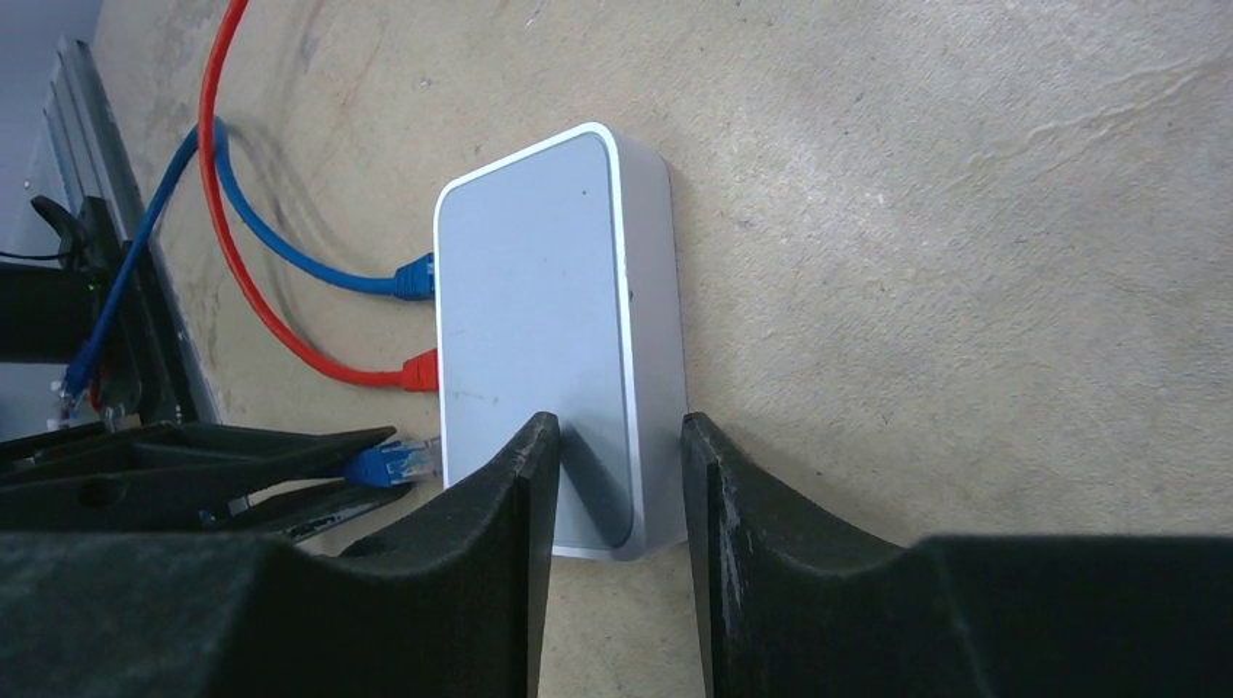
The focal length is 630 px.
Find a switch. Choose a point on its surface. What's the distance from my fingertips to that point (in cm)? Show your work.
Where the fingertips would meet: pixel (620, 469), depth: about 14.8 cm
Switch: pixel (531, 306), depth: about 15.9 cm
Ahead = object depth - fingertip depth = 15.9 - 14.8 = 1.1 cm
Right of the fingertips: about -2.2 cm
Down from the fingertips: about -3.9 cm
Straight-line distance = sqrt(ahead^2 + right^2 + down^2) = sqrt(1.1^2 + (-2.2)^2 + (-3.9)^2) = 4.6 cm
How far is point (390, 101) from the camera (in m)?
0.242
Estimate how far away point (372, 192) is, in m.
0.248
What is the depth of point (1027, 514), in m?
0.114
